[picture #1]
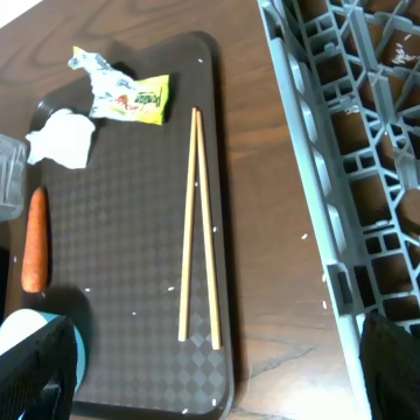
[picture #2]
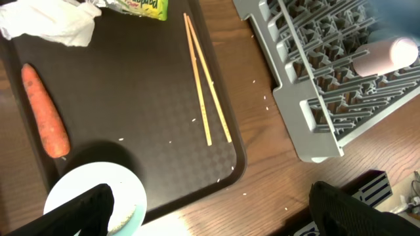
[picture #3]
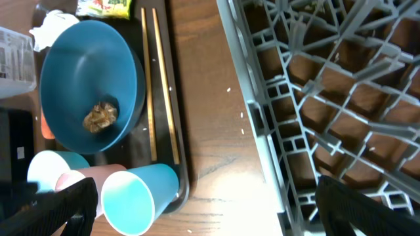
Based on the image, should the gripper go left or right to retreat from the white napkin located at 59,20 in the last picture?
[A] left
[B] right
B

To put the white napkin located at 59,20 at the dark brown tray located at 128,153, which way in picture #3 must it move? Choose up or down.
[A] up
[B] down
B

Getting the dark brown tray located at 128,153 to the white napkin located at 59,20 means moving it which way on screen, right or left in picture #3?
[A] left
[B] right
A

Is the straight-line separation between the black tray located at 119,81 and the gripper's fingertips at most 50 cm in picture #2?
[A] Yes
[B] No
A

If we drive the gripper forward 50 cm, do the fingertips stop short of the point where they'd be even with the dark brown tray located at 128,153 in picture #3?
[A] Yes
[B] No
B

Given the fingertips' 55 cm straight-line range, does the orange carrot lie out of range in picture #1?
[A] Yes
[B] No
B

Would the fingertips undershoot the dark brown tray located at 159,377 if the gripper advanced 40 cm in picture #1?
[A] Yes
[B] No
B

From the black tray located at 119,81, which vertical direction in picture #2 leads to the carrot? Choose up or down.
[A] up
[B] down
B

